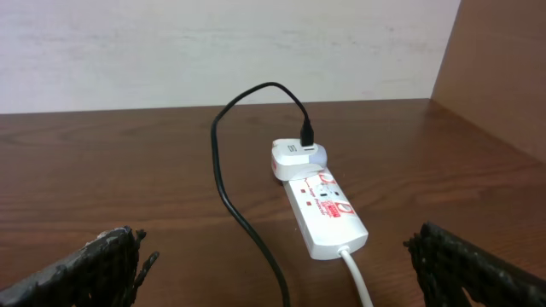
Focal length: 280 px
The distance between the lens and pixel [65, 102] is 55.0 centimetres.
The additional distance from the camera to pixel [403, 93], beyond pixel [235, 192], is 32.1 centimetres.
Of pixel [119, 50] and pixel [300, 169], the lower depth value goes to pixel [300, 169].
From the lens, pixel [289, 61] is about 59.7 centimetres away.
